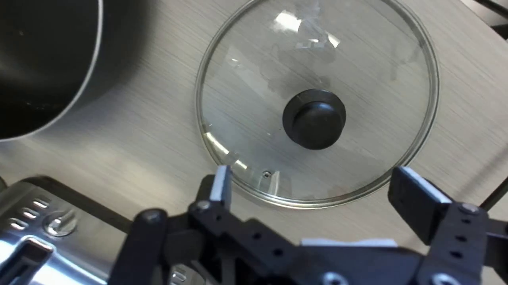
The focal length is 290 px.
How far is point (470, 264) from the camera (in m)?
0.08
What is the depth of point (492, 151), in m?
0.32
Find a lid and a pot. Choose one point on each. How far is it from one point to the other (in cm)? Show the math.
Lid: at (254, 114), depth ≈ 31.9 cm
Pot: at (39, 67), depth ≈ 30.9 cm
Offset in the image plane ≈ 23.3 cm
Depth offset = 31.9 - 30.9 = 1.0 cm
Straight-line distance = √(offset in the image plane² + depth offset²) = √(23.3² + 1.0²) = 23.3 cm
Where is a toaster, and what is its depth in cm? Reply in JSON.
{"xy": [79, 237], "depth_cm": 31.8}
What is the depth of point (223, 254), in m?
0.10
